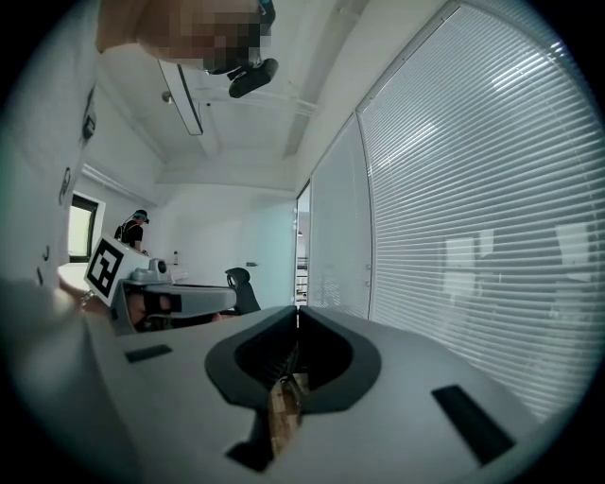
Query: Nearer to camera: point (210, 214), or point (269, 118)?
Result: point (269, 118)
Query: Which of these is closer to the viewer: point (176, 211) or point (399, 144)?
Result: point (399, 144)
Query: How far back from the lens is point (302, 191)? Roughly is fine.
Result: 2.5 m
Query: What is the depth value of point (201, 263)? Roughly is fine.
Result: 2.3 m
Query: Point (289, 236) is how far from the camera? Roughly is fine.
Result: 2.8 m
